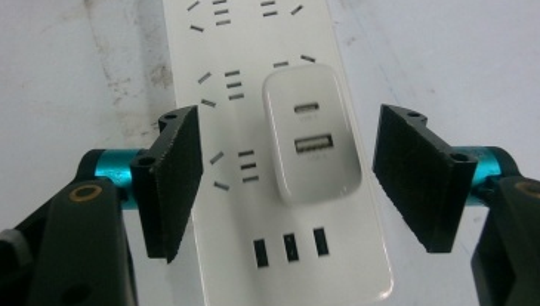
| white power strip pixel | (246, 59) |
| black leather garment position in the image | no black leather garment in view |
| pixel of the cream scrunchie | no cream scrunchie in view |
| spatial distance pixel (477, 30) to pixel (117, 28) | 22.3 cm |
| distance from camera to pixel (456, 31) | 19.6 cm |
